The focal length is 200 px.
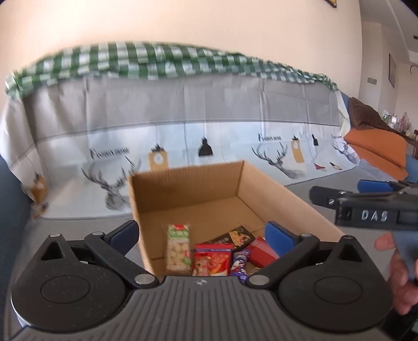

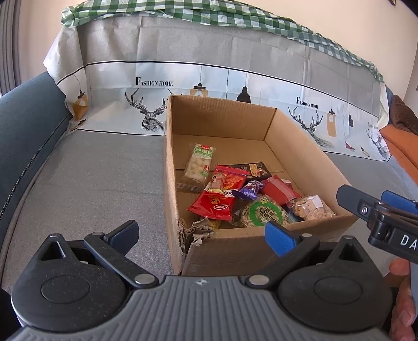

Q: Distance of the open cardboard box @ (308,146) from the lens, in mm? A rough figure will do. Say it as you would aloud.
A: three hundred fifty-seven millimetres
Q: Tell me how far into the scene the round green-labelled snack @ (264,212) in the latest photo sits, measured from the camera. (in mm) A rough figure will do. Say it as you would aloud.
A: two hundred eighty-seven millimetres
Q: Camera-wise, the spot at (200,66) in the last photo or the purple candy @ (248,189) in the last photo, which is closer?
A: the purple candy @ (248,189) in the last photo
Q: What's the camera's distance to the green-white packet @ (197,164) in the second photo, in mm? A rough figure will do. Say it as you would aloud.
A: three hundred forty-eight millimetres
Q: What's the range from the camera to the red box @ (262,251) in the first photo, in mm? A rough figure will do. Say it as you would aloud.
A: three hundred twenty-one millimetres
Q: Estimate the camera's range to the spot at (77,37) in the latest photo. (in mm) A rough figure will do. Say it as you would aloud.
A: three hundred ninety-eight millimetres
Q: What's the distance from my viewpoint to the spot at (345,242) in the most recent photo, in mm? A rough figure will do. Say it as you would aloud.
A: seventy-seven millimetres
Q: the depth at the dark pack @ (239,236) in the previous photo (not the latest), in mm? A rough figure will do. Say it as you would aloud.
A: three hundred fifty-nine millimetres
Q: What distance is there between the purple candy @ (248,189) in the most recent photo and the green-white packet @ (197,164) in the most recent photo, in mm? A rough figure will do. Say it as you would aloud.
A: one hundred three millimetres
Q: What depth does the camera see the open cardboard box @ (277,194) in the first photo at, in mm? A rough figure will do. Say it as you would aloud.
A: three hundred eighty-two millimetres
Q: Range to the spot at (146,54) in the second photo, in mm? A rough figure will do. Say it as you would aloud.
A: five hundred twenty-three millimetres
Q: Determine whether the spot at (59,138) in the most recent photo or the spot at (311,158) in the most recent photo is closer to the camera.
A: the spot at (311,158) in the most recent photo
